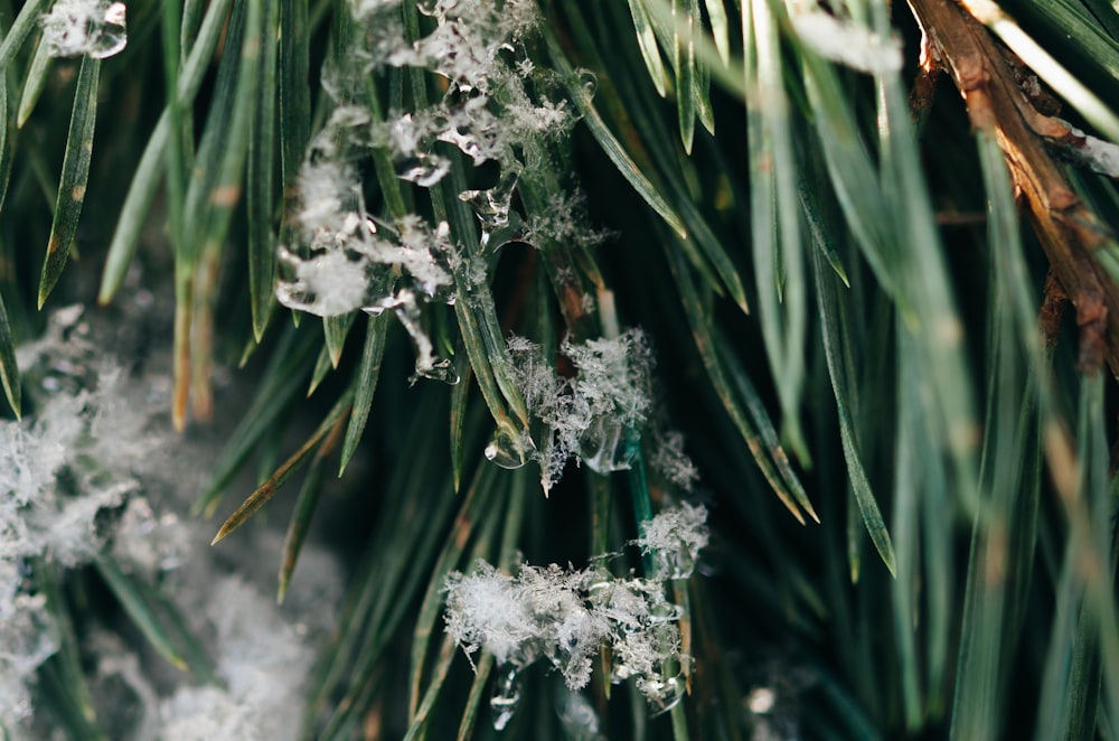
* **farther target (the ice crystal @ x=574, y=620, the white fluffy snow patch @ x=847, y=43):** the ice crystal
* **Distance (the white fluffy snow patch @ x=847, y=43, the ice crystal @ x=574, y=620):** 4.8 cm
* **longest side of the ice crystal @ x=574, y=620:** 1.9 cm
